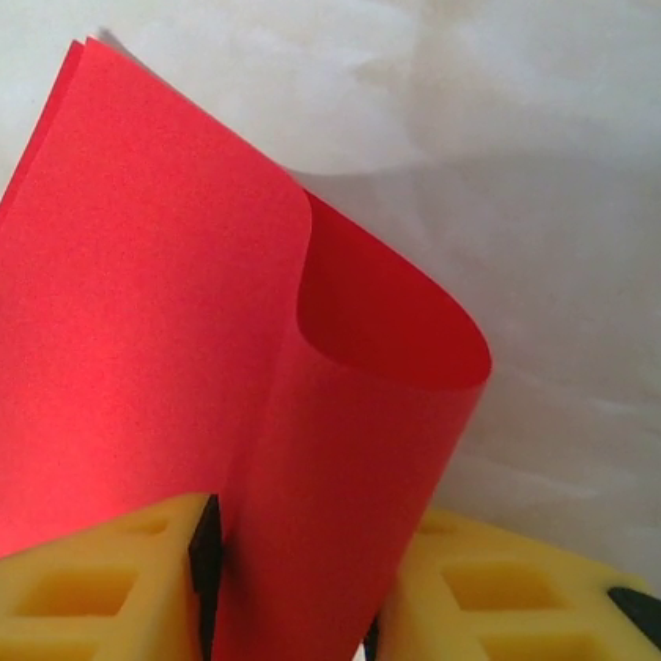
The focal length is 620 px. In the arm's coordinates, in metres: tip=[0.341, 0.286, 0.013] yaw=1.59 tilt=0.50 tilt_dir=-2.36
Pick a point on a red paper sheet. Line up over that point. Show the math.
Red paper sheet: pixel (177, 323)
Where the gripper would land: (290, 523)
Error right in the image: about -0.019 m
Error up in the image: about 0.029 m
Image right, in the arm's axes = (cos(yaw), sin(yaw)) = (cos(1.59), sin(1.59)) = (-0.019, 1.000)
Image up, in the arm's axes = (-sin(yaw), cos(yaw)) = (-1.000, -0.019)
Move = error right * image right + error up * image up = -0.019 * (-0.019, 1.000) + 0.029 * (-1.000, -0.019) = (-0.029, -0.020) m
Target = tip + move = (0.341, 0.286) + (-0.029, -0.020) = (0.312, 0.266) m
Distance to move = sqrt((-0.029)^2 + (-0.020)^2) = 0.035 m
Lined up already (within 0.02 m)? 0.035 >= 0.02, so no
